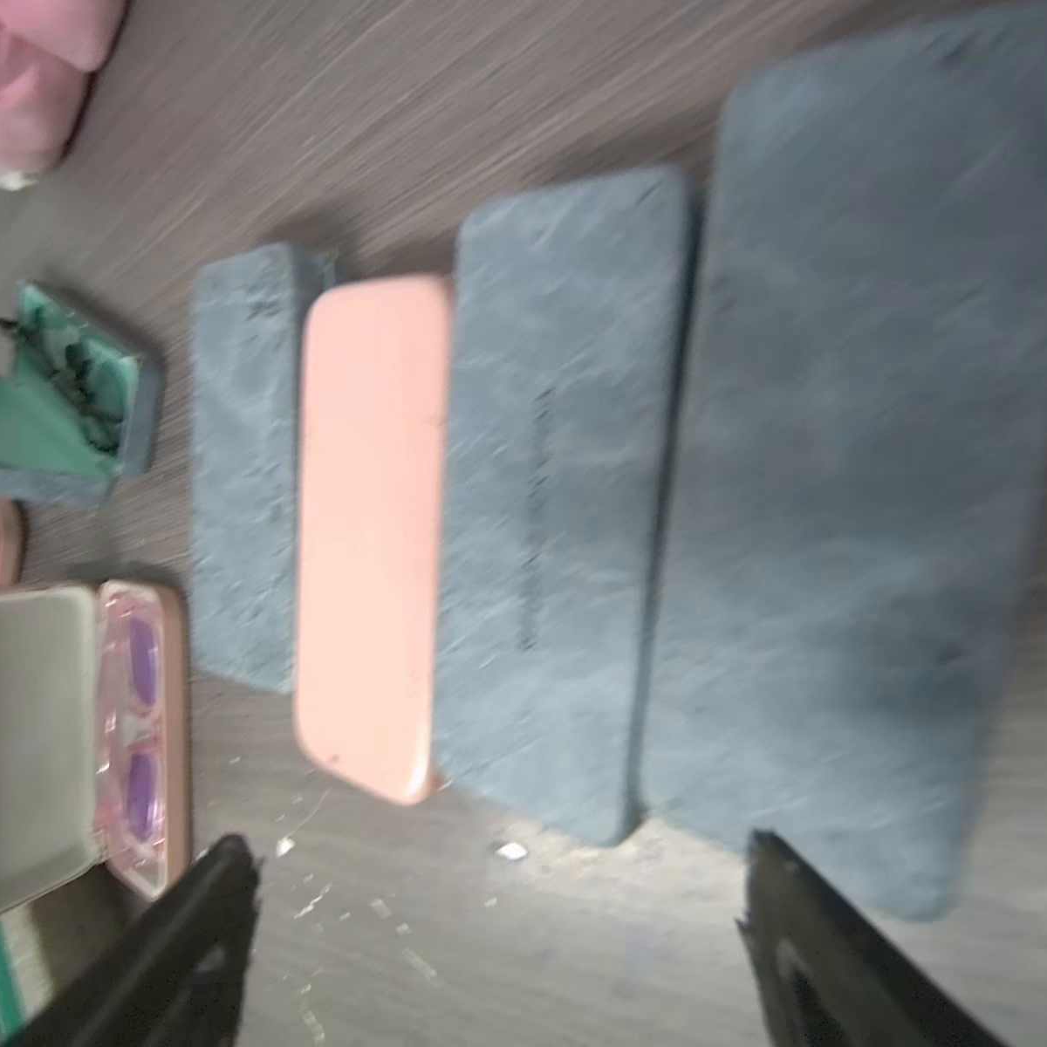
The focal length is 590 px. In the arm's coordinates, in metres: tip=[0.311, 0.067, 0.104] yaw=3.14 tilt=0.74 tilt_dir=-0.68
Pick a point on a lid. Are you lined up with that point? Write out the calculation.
Lid: at (44, 783)
Going straight down, the gripper lands at: (664, 741)
Gap right in the image ~ -0.371 m
Gap up in the image ~ -0.100 m
Image right, in the arm's axes = (cos(yaw), sin(yaw)) = (cos(3.14), sin(3.14)) = (-1.000, 0.002)
Image up, in the arm's axes = (-sin(yaw), cos(yaw)) = (-0.002, -1.000)
Move = gap right * image right + gap up * image up = -0.371 * (-1.000, 0.002) + (-0.100) * (-0.002, -1.000) = (0.371, 0.099) m
Target = tip + move = (0.311, 0.067) + (0.371, 0.099) = (0.682, 0.166) m
Distance to move = sqrt(0.371**2 + 0.099**2) = 0.384 m
Lined up (within 0.02 m)? 0.384 >= 0.02, so no
